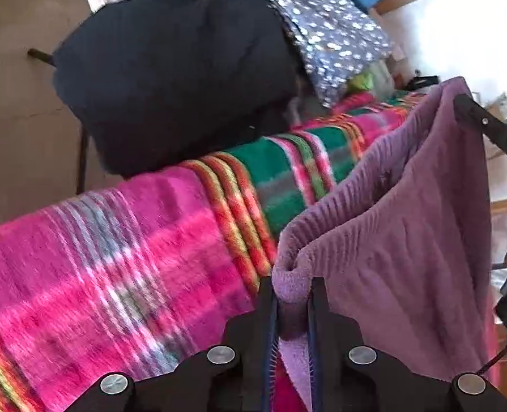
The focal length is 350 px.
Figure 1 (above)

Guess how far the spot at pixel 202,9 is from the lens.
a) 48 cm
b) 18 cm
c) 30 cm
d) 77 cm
c
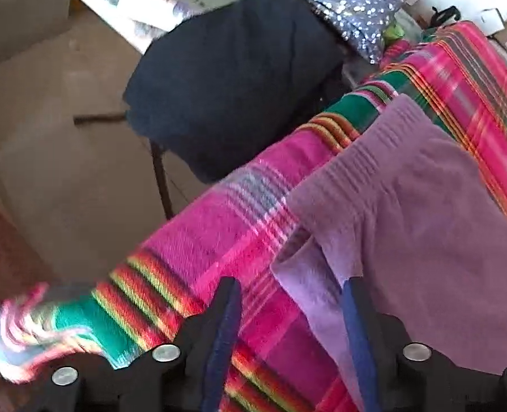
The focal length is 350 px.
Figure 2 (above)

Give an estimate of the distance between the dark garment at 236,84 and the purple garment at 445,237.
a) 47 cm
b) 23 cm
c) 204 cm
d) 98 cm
b
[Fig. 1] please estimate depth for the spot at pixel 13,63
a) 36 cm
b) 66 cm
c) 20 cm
b
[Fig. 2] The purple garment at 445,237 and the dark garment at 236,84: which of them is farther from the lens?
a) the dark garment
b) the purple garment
a
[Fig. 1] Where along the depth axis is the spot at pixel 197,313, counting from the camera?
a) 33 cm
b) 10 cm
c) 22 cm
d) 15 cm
d
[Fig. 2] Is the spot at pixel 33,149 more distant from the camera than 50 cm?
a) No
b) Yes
b
